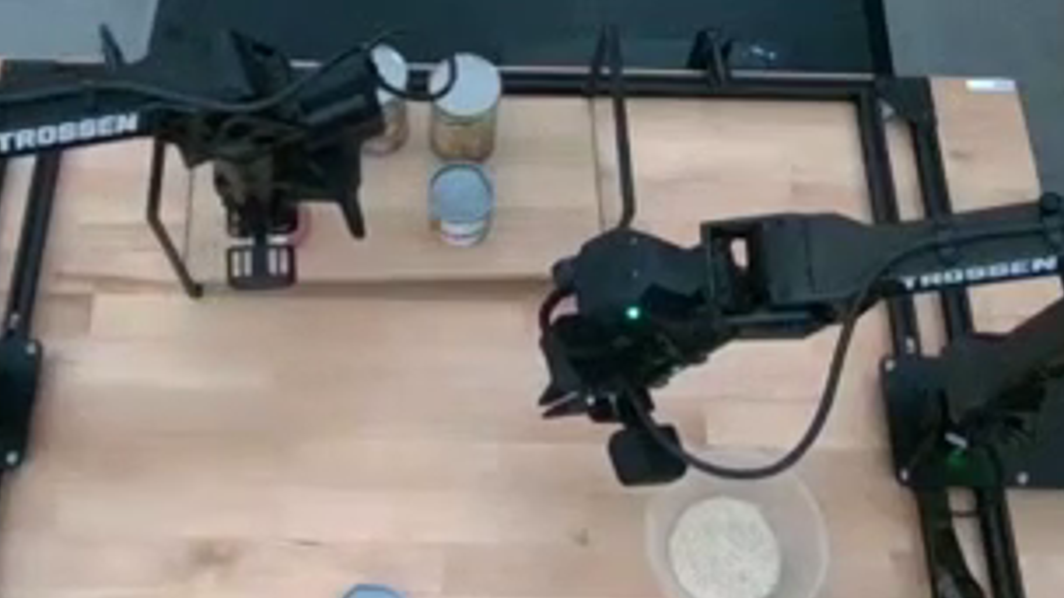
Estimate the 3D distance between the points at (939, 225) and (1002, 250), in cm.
3.9
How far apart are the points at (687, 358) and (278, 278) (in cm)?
32.5
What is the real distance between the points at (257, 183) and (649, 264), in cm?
31.4
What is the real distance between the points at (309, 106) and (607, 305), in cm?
26.1
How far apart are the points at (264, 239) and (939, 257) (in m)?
0.498
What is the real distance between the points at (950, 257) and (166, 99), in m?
0.506
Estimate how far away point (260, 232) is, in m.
0.907
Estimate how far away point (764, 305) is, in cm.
72.0
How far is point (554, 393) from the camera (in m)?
0.903
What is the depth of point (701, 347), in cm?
78.9
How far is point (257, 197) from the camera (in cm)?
88.5
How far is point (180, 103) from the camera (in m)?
0.726
